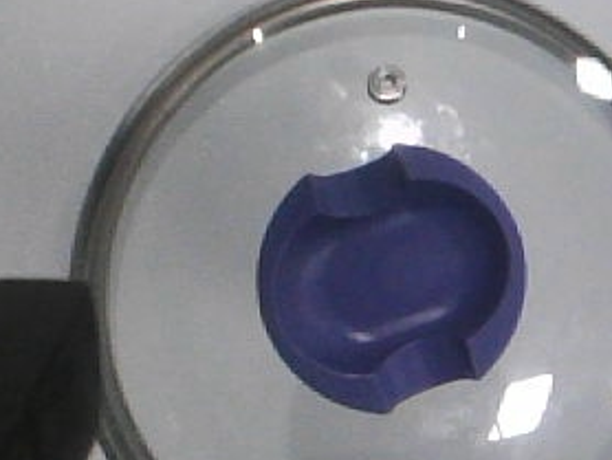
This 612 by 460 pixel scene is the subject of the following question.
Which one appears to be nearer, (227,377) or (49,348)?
(49,348)

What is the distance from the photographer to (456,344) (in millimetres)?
248

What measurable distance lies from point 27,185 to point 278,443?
9.9 cm

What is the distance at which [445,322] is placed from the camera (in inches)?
9.85

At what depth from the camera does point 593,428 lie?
0.972 feet

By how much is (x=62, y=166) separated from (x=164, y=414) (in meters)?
0.074

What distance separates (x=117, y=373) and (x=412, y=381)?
3.67 inches

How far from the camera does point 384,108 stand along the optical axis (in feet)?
1.004

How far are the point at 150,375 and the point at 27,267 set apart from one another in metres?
0.045

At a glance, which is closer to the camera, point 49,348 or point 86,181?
point 49,348

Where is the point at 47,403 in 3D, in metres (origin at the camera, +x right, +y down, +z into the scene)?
(-0.022, 0.015, 0.102)

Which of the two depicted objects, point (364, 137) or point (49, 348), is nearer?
point (49, 348)

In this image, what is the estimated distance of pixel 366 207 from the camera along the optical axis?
25.4 centimetres

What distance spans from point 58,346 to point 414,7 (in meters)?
0.222

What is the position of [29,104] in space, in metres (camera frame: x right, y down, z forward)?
(-0.076, -0.036, 0.314)

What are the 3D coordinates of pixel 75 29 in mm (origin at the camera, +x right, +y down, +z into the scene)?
(-65, -57, 315)

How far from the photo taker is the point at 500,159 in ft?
0.994

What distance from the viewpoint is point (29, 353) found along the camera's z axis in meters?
0.103

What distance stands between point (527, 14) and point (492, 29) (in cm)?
1.1

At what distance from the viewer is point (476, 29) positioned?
305mm

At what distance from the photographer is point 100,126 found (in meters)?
0.312
